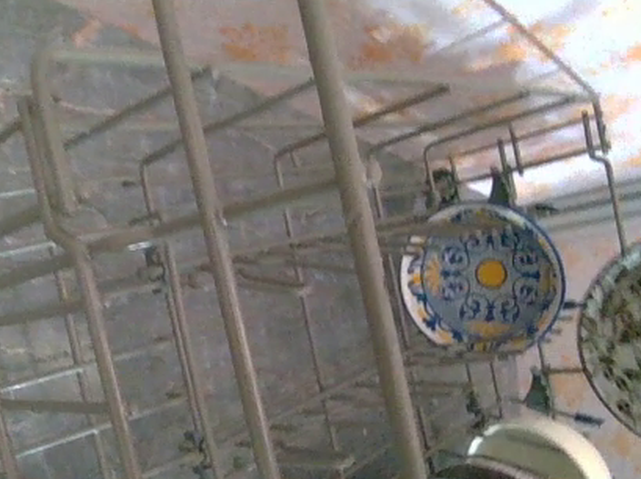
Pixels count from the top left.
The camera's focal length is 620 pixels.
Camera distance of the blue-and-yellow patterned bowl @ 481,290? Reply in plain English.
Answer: Its depth is about 50.5cm.
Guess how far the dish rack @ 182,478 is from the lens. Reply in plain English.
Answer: Roughly 36.7cm from the viewpoint.
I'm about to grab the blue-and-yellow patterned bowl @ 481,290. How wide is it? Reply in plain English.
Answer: The blue-and-yellow patterned bowl @ 481,290: about 11.9cm.
